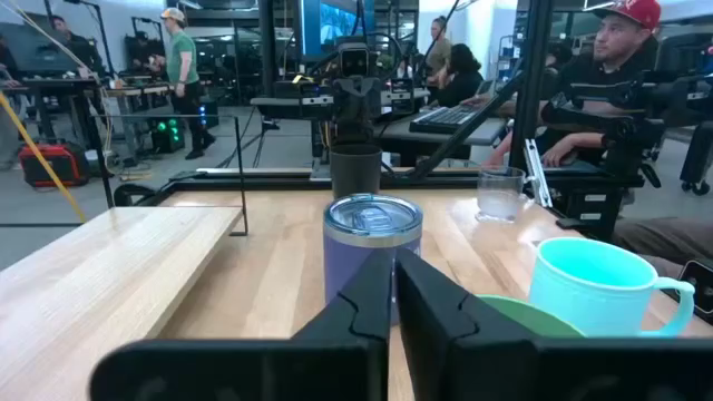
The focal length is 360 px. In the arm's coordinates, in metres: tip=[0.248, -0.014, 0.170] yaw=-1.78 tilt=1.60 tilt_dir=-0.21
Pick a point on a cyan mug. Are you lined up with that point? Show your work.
Cyan mug: at (595, 284)
Where the gripper would land if it went straight down: below the image
Error right in the image ≈ 0.165 m
Error up in the image ≈ 0.135 m
Image right, in the arm's axes = (cos(yaw), sin(yaw)) = (cos(-1.78), sin(-1.78)) = (-0.208, -0.978)
Image up, in the arm's axes = (-sin(yaw), cos(yaw)) = (0.978, -0.208)
Move = error right × image right + error up × image up = 0.165 × (-0.208, -0.978) + 0.135 × (0.978, -0.208) = (0.098, -0.189) m
Target = tip + move = (0.248, -0.014) + (0.098, -0.189) = (0.346, -0.203) m
Length of the move = √(0.098² + (-0.189)²) = 0.213 m
Lined up (within 0.02 m)? 0.213 ≥ 0.02, so no
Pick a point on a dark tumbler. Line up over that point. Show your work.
Dark tumbler: at (354, 157)
Where the gripper would land if it went straight down: below the image
Error right in the image ≈ -0.017 m
Error up in the image ≈ 0.379 m
Image right, in the arm's axes = (cos(yaw), sin(yaw)) = (cos(-1.78), sin(-1.78)) = (-0.208, -0.978)
Image up, in the arm's axes = (-sin(yaw), cos(yaw)) = (0.978, -0.208)
Move = error right × image right + error up × image up = -0.017 × (-0.208, -0.978) + 0.379 × (0.978, -0.208) = (0.374, -0.062) m
Target = tip + move = (0.248, -0.014) + (0.374, -0.062) = (0.622, -0.076) m
Length of the move = √(0.374² + (-0.062)²) = 0.379 m
Lined up to begin with (within 0.02 m)? 0.379 ≥ 0.02, so no
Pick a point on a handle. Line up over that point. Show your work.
Handle: at (664, 283)
Where the gripper would land if it went straight down: below the image
Error right in the image ≈ 0.234 m
Error up in the image ≈ 0.154 m
Image right, in the arm's axes = (cos(yaw), sin(yaw)) = (cos(-1.78), sin(-1.78)) = (-0.208, -0.978)
Image up, in the arm's axes = (-sin(yaw), cos(yaw)) = (0.978, -0.208)
Move = error right × image right + error up × image up = 0.234 × (-0.208, -0.978) + 0.154 × (0.978, -0.208) = (0.102, -0.261) m
Target = tip + move = (0.248, -0.014) + (0.102, -0.261) = (0.350, -0.275) m
Length of the move = √(0.102² + (-0.261)²) = 0.280 m
Lined up to begin with (within 0.02 m)? 0.280 ≥ 0.02, so no
